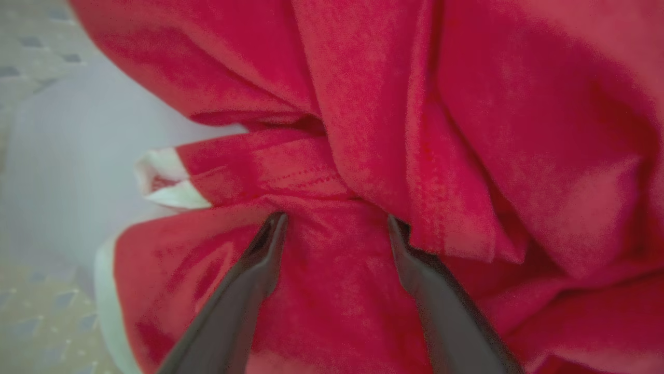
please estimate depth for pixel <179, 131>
It's 4 inches away.

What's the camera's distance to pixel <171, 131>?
That's 4 inches.

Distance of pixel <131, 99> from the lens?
I'd say 4 inches.

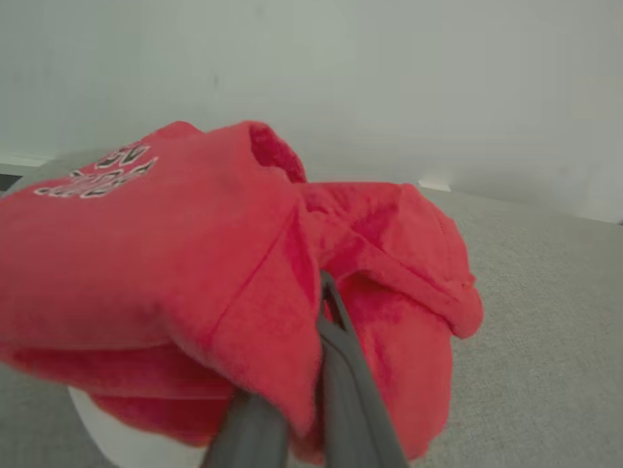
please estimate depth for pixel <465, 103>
It's 17 inches away.

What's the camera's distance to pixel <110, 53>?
That's 13 inches.

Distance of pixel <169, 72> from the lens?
I'd say 14 inches.

